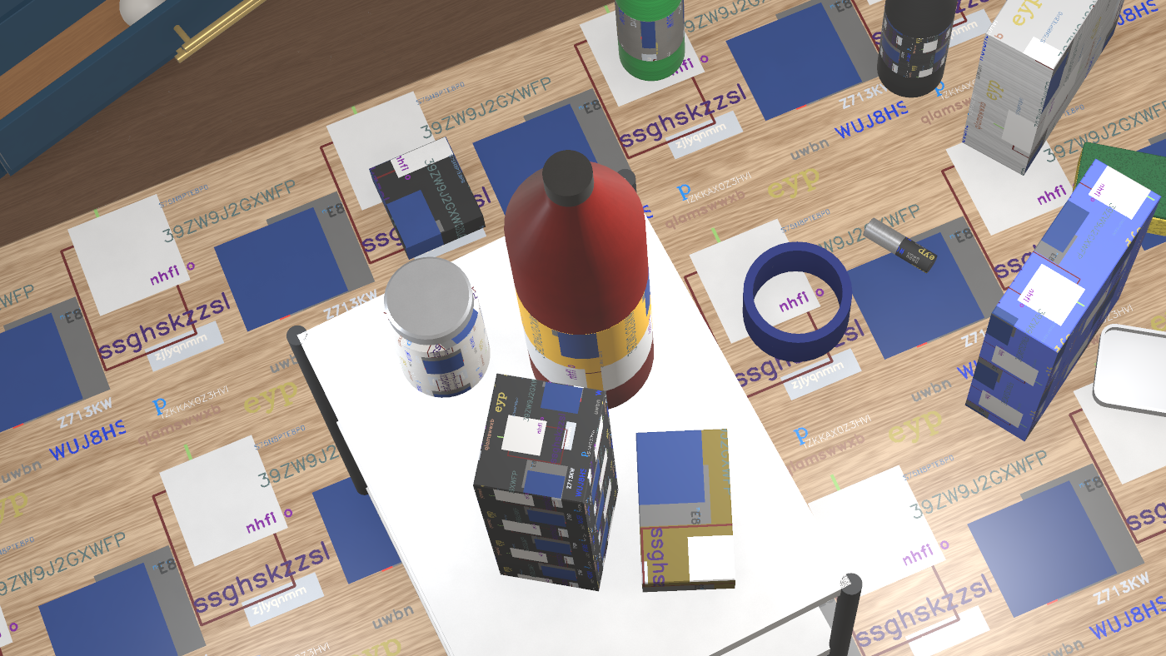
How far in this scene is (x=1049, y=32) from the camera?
2.017m

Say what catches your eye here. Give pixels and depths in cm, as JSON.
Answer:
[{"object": "box", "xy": [547, 480], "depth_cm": 151.9}]

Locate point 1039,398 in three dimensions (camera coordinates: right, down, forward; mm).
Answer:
(367, 57, 2012)

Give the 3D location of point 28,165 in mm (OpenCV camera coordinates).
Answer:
(-691, -203, 3121)

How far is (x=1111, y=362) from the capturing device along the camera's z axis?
2.135m

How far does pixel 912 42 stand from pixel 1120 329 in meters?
0.303

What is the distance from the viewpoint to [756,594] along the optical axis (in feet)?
5.588

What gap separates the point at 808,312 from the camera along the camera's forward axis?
85.34 inches

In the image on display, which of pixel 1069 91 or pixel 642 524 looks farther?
pixel 1069 91

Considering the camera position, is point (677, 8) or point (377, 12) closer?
point (677, 8)

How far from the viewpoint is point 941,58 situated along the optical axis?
2.183 meters

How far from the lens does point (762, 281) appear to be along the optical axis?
2.170 meters

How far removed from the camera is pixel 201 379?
85.58 inches

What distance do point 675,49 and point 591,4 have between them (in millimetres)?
962

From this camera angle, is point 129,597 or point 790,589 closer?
point 790,589

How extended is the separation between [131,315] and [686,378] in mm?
644

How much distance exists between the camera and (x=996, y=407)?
2089mm

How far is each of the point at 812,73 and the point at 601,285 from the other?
763 millimetres
